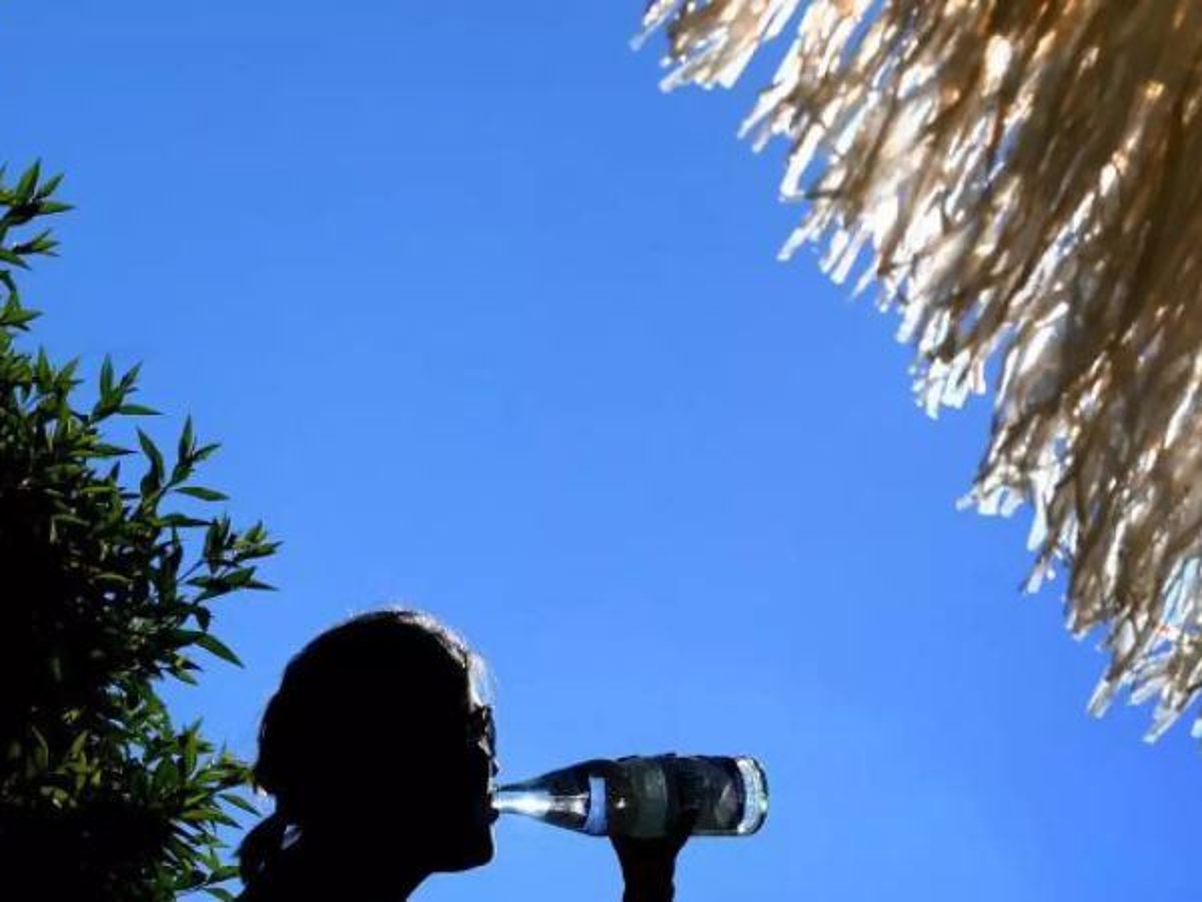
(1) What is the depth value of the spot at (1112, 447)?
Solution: Maybe 4.9 ft.
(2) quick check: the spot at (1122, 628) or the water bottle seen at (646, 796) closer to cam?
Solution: Looks like the spot at (1122, 628).
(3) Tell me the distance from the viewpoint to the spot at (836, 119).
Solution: 5.0 ft, roughly.
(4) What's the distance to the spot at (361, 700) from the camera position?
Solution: It's roughly 6.6 ft from the lens.
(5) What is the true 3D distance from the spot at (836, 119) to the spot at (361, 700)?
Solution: I'd say 2.4 ft.
